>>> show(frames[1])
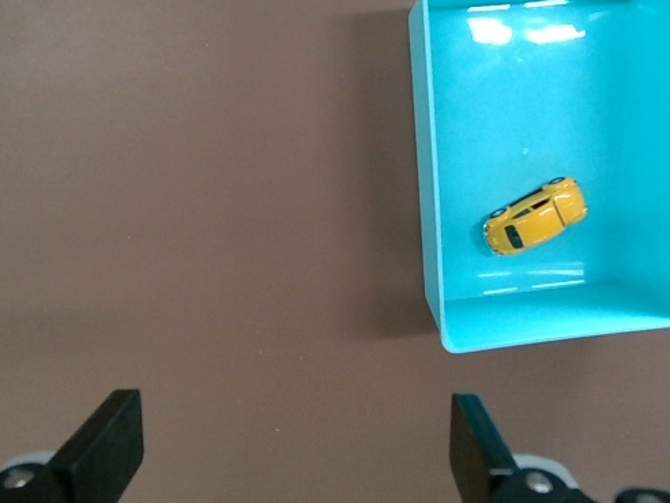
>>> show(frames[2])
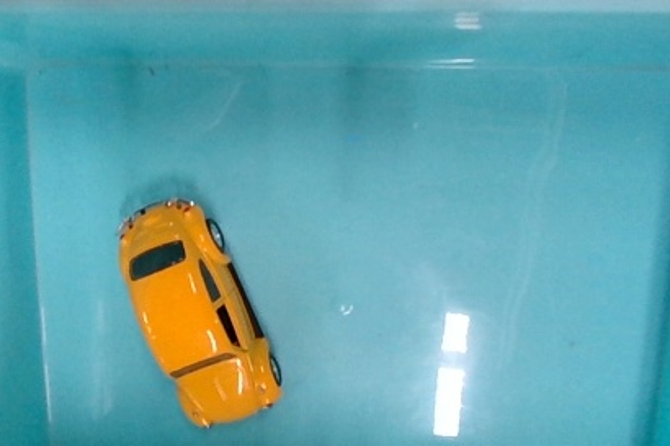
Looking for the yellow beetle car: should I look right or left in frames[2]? left
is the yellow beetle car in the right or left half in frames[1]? right
